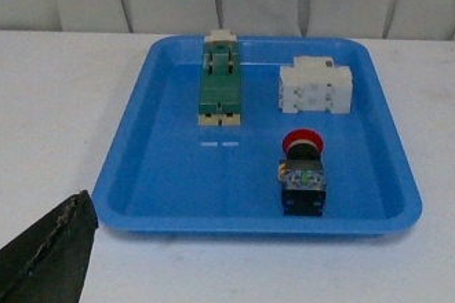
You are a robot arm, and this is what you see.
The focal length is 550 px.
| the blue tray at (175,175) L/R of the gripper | left |
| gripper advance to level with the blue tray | 12.4 inches |
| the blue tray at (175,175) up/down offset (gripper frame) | down 10.0 inches |
